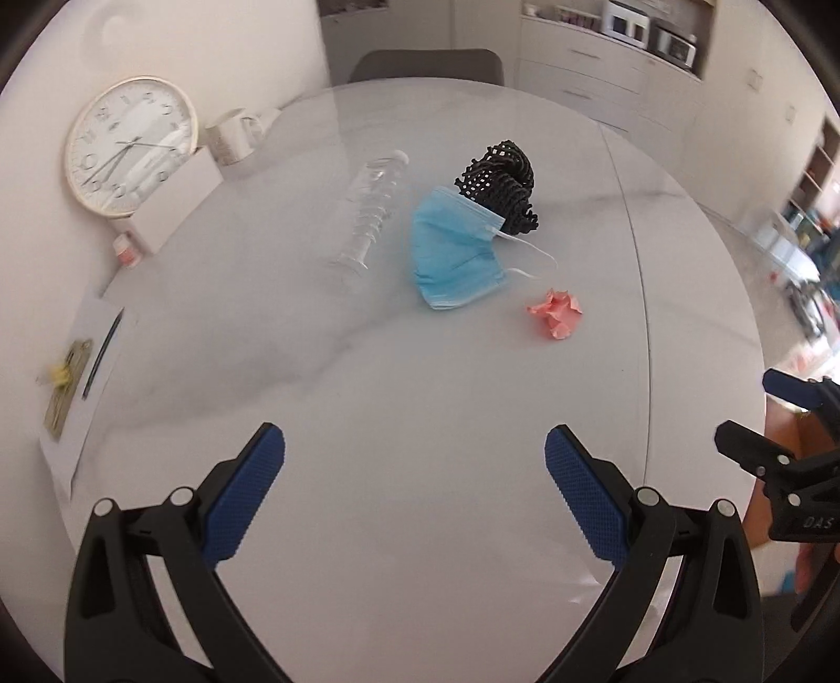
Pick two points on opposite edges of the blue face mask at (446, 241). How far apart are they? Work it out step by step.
True size ≈ 10.5 cm
Opposite edges: (415, 211), (495, 288)
Size in the image = sqrt((495 - 415)^2 + (288 - 211)^2) = 111 px
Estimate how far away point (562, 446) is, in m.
0.096
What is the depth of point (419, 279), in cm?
30.1
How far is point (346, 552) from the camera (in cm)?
20.4
